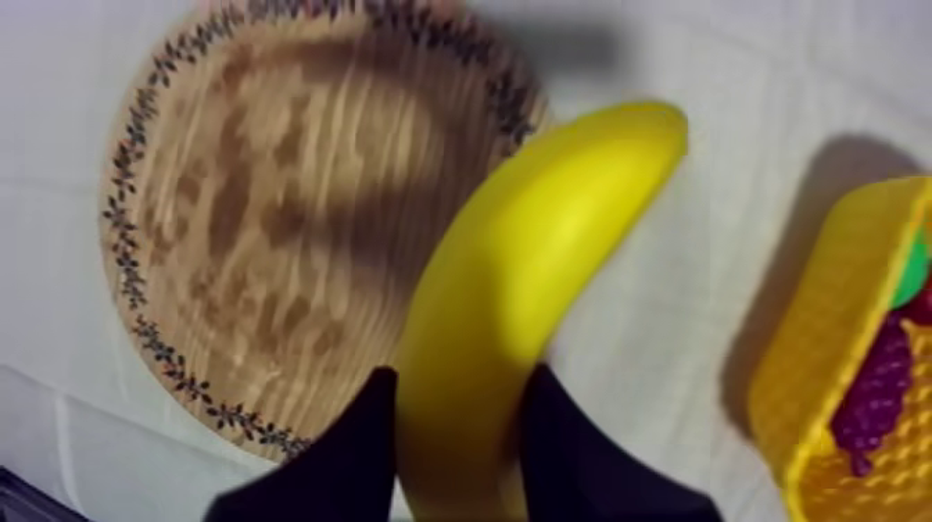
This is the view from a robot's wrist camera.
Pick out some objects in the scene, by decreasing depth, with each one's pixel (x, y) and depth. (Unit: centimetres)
round wooden board: [280, 181], 29.6 cm
purple toy grapes: [870, 410], 27.3 cm
yellow plastic basket: [845, 292], 22.9 cm

